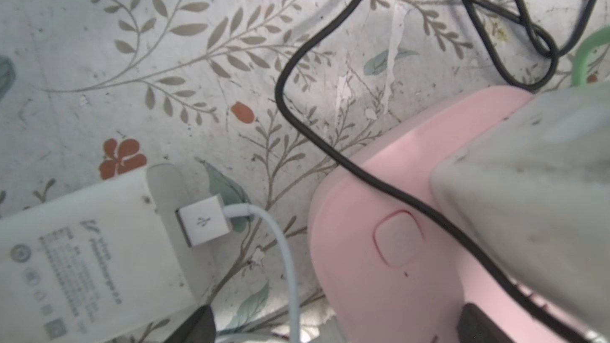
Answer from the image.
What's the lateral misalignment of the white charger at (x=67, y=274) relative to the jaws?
79 millimetres to the left
